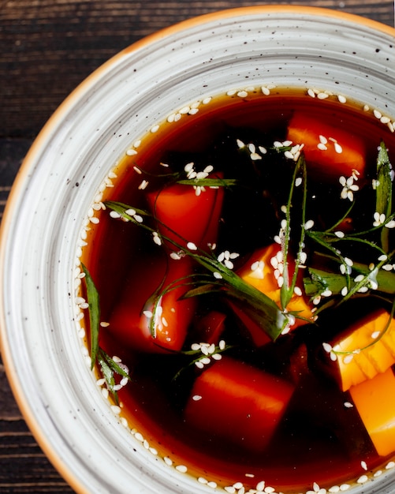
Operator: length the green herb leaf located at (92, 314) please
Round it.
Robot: 0.03 m
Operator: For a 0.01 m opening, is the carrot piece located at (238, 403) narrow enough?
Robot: no
